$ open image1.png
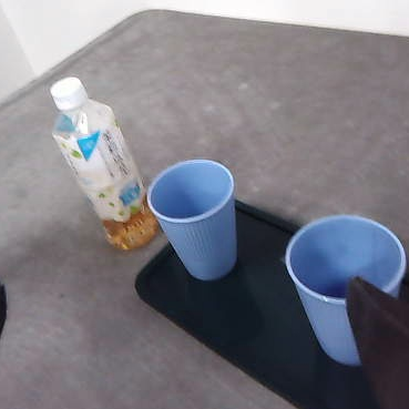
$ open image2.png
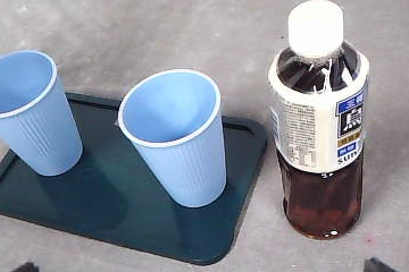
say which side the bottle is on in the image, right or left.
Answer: right
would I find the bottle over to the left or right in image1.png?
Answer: left
